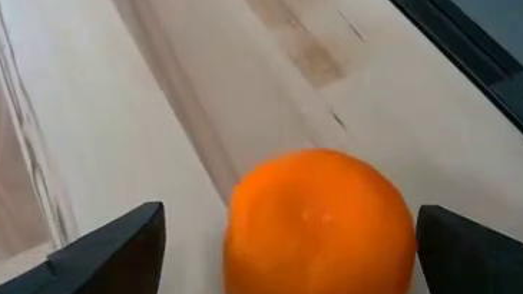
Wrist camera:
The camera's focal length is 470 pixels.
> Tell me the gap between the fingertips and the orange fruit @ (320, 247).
0.020 meters
